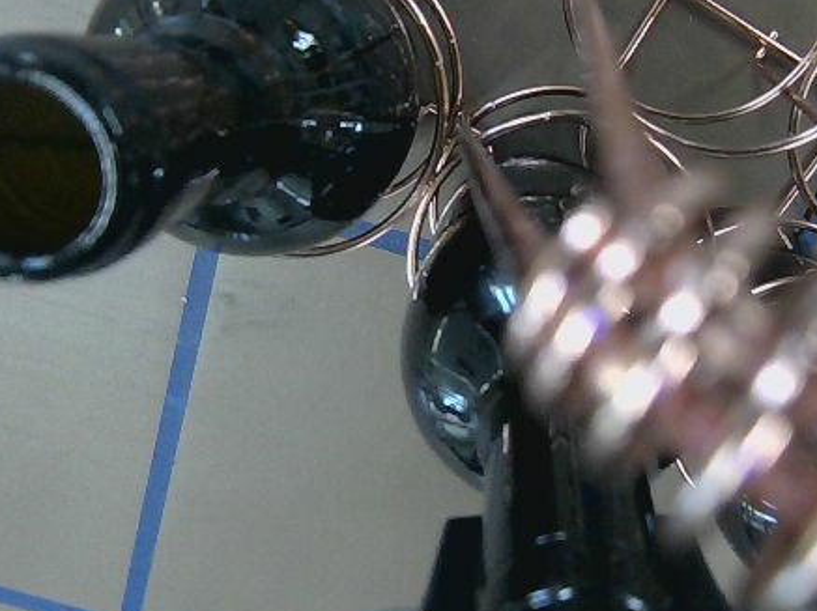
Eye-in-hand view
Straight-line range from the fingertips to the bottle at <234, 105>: 10.8 centimeters.
